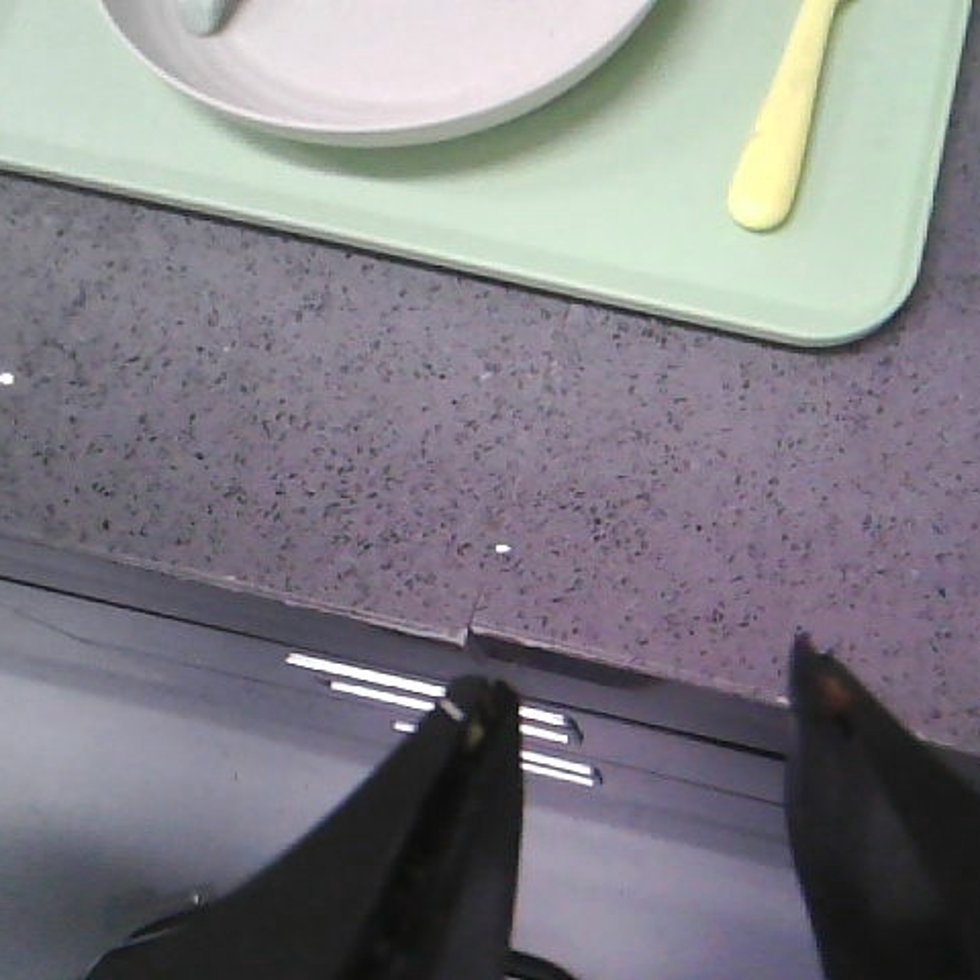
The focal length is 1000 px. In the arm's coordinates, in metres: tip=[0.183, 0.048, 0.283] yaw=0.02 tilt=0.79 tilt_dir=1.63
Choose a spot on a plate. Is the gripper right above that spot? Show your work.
Plate: pixel (346, 72)
Where the gripper would land: (700, 909)
Gap right in the picture ~ -0.117 m
Gap up in the picture ~ 0.275 m
Picture right, in the arm's axes = (cos(yaw), sin(yaw)) = (cos(0.02), sin(0.02)) = (1.000, 0.020)
Picture up, in the arm's axes = (-sin(yaw), cos(yaw)) = (-0.020, 1.000)
Move = gap right * picture right + gap up * picture up = -0.117 * (1.000, 0.020) + 0.275 * (-0.020, 1.000) = (-0.123, 0.273) m
Goal = tip + move = (0.183, 0.048) + (-0.123, 0.273) = (0.060, 0.321) m
Length of the move = sqrt((-0.123)**2 + 0.273**2) = 0.299 m
Lined up (within 0.02 m)? 0.299 >= 0.02, so no
